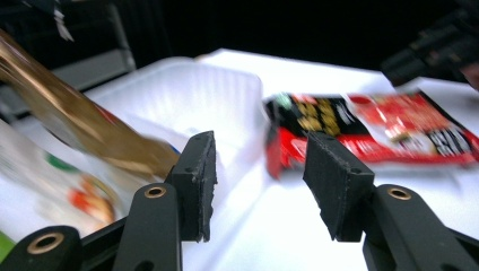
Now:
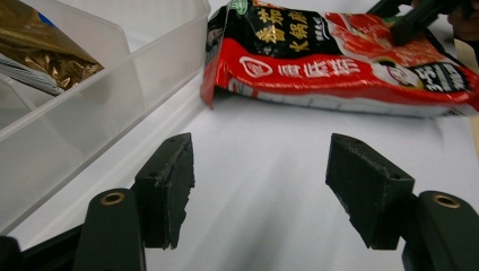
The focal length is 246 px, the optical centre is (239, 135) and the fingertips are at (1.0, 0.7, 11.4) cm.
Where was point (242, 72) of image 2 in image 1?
[295, 152]
